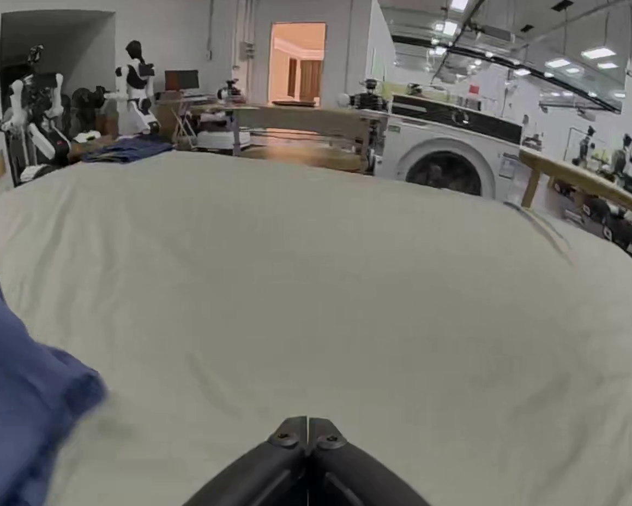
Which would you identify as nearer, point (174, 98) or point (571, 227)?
point (571, 227)

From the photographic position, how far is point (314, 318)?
12.22 inches

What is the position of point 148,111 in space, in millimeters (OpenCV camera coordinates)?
(-2029, -1792, 3222)

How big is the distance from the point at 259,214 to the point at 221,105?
4.196ft

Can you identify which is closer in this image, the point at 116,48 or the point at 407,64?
the point at 116,48

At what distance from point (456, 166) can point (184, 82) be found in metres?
5.150

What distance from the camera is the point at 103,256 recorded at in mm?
374

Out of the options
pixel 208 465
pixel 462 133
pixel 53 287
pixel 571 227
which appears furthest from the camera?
pixel 462 133

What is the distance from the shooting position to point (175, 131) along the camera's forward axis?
13.608 feet

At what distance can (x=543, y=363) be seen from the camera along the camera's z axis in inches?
10.61

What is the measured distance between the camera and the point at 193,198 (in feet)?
1.975

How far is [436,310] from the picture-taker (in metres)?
0.341

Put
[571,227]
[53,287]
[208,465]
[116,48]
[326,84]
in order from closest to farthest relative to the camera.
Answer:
[208,465] → [53,287] → [571,227] → [116,48] → [326,84]

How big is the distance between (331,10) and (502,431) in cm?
680.5

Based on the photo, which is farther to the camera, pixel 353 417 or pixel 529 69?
pixel 529 69

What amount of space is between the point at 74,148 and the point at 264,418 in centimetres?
330.8

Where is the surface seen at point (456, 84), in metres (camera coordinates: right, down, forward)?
(3.584, -4.385, 6.791)

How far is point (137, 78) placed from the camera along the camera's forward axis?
2930mm

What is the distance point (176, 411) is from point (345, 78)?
6.462 m

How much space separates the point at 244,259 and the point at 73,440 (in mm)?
293

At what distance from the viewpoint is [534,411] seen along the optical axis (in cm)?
21.4

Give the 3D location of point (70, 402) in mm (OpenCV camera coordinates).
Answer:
(-188, 109, 168)

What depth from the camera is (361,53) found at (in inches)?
206.95
